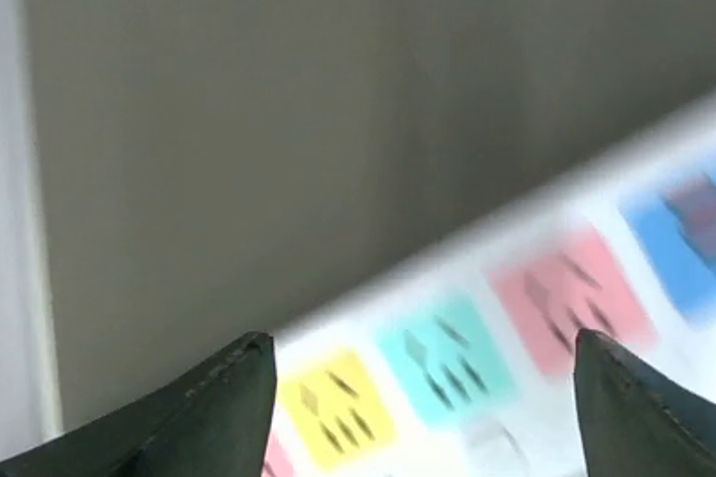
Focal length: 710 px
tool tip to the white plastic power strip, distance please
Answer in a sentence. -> The gap from the gripper tips to the white plastic power strip is around 8.3 centimetres.
